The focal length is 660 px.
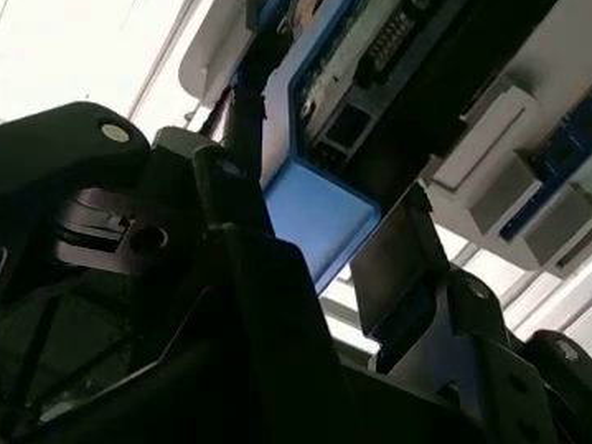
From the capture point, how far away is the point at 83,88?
27.7cm

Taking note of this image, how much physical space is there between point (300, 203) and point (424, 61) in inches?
1.35

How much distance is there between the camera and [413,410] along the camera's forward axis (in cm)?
9.2

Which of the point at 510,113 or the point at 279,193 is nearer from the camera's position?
the point at 279,193

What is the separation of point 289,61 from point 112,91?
14.5cm

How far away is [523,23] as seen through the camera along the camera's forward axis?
0.369 ft

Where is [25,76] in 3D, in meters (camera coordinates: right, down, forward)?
(-0.115, -0.062, 0.272)

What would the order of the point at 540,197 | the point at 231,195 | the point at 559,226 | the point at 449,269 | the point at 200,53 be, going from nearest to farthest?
the point at 231,195
the point at 449,269
the point at 200,53
the point at 540,197
the point at 559,226

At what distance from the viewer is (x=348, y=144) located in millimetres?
124

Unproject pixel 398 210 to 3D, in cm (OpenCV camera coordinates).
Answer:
(2.3, -0.3, 15.2)

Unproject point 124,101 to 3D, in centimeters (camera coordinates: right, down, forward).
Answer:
(-7.5, -5.3, 28.1)

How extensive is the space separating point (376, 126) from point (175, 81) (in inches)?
6.86

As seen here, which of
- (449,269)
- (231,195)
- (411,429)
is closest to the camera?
(411,429)

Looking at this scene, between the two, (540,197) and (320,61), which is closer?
(320,61)

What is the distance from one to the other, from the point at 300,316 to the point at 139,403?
0.078 ft

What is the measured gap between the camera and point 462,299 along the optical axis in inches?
4.77

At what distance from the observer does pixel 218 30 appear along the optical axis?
260 mm

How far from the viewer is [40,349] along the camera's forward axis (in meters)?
1.273

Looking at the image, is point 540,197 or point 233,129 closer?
point 233,129

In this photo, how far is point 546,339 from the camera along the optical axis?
0.400 feet

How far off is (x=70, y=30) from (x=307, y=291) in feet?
0.703

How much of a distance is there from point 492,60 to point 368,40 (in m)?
0.022

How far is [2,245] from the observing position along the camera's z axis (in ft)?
0.279
